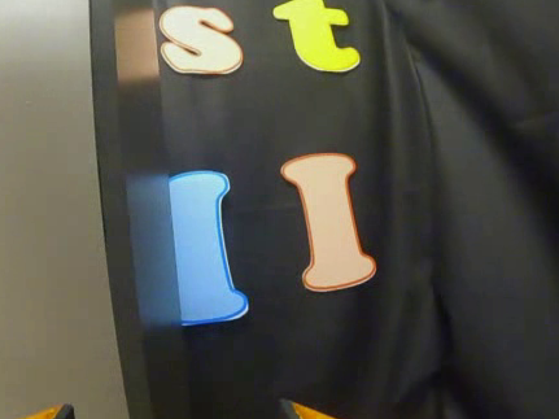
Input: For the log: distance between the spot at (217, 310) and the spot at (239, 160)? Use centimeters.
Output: about 34.3 cm
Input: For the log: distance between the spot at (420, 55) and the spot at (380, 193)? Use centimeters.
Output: about 41.9 cm
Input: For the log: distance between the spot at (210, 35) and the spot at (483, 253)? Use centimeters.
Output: about 79.2 cm
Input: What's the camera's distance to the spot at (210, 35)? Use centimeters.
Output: about 87.7 cm
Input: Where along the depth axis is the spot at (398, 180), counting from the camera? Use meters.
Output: about 0.950 m
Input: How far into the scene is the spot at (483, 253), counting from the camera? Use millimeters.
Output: about 772 mm
